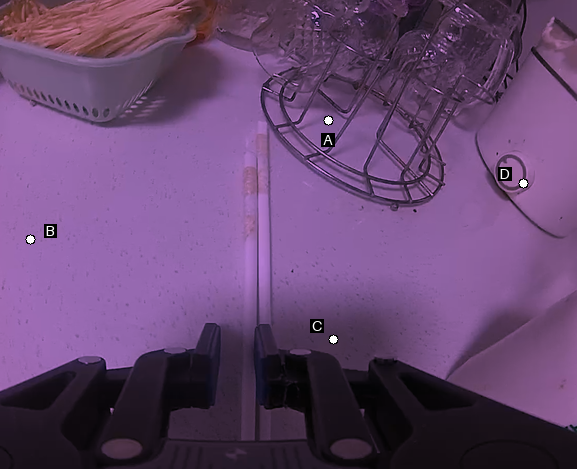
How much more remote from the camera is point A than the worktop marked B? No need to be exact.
6 inches

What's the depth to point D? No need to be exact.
12 inches

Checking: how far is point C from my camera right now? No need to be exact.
8 inches

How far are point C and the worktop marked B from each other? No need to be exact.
6 inches

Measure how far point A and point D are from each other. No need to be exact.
8 inches

